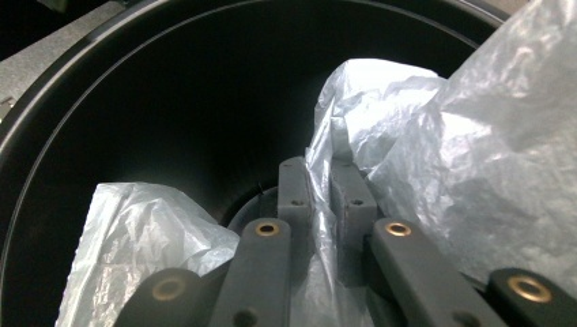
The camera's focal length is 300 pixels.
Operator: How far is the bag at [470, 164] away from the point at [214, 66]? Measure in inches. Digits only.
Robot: 5.9
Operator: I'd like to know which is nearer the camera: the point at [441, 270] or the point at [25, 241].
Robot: point at [441, 270]
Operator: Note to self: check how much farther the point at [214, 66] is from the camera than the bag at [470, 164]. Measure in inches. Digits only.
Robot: 3.7
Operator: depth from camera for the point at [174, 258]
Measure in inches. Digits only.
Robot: 3.6
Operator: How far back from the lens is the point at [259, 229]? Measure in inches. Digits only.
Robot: 2.9
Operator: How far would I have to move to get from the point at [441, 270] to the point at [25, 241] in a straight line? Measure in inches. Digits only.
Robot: 5.3
